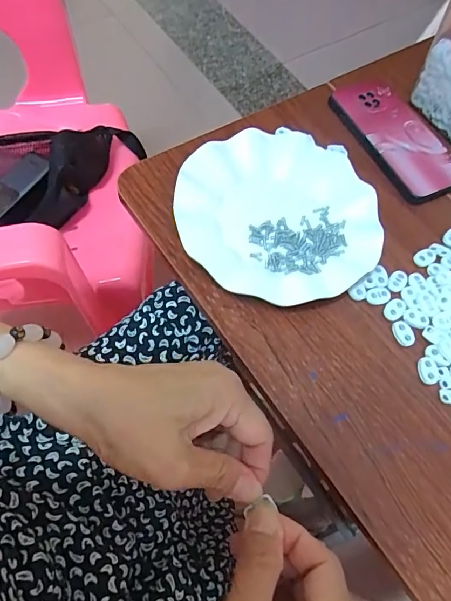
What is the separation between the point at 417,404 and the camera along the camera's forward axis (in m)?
0.353

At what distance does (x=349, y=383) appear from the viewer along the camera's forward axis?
358 millimetres

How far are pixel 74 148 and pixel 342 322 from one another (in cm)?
50.8

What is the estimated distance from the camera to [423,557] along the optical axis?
0.305 metres

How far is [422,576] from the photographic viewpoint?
0.984 feet

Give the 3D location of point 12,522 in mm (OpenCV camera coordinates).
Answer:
(-167, 173, 336)

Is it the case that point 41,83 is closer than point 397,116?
No

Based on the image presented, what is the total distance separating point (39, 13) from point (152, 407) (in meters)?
0.737

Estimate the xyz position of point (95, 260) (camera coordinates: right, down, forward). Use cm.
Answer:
(-19.5, -6.0, 64.4)

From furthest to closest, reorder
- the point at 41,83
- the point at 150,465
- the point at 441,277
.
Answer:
the point at 41,83 > the point at 441,277 > the point at 150,465

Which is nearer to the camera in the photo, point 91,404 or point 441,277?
point 91,404

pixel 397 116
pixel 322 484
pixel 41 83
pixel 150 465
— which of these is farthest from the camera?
pixel 41 83

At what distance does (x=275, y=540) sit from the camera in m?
0.225

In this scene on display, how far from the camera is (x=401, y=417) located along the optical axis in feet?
1.145

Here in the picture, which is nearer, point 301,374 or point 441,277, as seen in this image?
point 301,374

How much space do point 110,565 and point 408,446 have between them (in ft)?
0.883

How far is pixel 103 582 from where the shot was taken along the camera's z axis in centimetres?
36.1

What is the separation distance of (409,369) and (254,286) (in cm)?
14.9

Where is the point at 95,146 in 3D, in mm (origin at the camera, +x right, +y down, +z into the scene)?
(-206, -243, 680)

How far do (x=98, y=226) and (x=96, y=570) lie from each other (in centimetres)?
46.5

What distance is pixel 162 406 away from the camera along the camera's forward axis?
0.226 meters

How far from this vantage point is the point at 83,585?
0.359 metres

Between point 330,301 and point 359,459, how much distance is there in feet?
0.434
